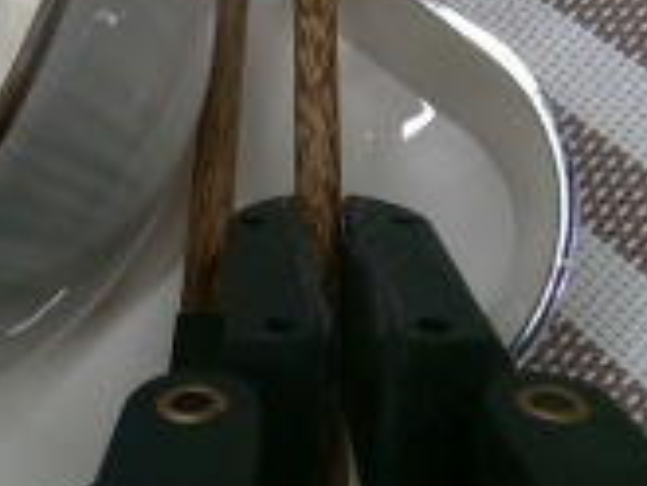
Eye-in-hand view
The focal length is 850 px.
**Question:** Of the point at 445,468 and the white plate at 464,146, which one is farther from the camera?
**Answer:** The white plate at 464,146, by depth.

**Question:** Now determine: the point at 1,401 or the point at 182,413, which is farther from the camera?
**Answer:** That's the point at 1,401.

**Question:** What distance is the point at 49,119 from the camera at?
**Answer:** 7.5 centimetres.

